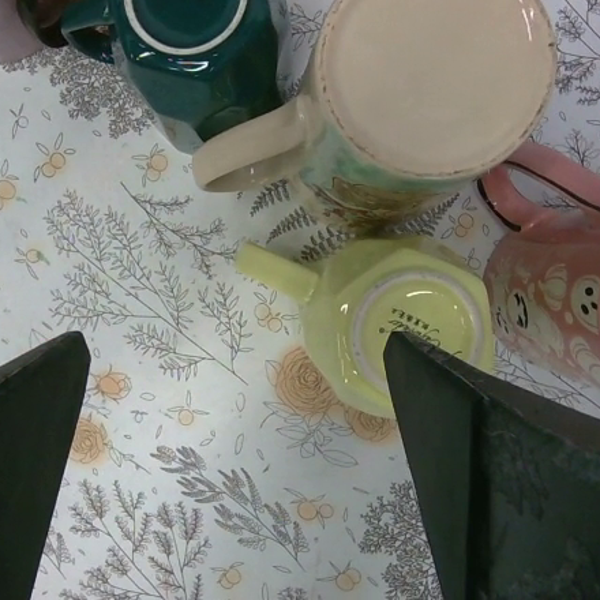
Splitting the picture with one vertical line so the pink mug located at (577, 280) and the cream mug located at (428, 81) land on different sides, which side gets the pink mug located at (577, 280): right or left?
right

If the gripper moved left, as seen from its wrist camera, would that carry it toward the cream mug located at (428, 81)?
no

